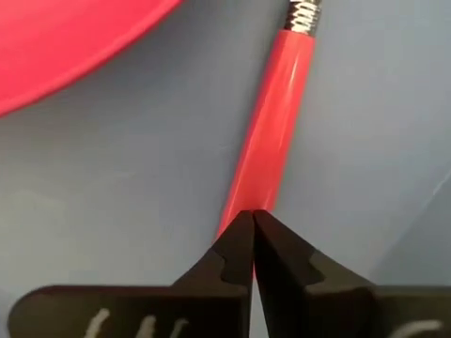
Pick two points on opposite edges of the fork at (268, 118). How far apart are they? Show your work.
Physical span ≈ 1.4 cm
Edges: (253, 114), (294, 126)
Apparent span = √((294 − 253)² + (126 − 114)²) = 43 px
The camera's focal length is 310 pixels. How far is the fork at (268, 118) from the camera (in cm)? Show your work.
Depth = focal length × physical span ÷ apparent span = 310 × 1.4 ÷ 43 = 10.1 cm
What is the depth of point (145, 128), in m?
0.099
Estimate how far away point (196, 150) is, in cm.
10.3
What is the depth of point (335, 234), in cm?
11.7
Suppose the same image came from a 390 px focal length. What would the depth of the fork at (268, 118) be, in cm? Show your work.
Depth = focal length × physical span ÷ apparent span = 390 × 1.4 ÷ 43 = 12.7 cm
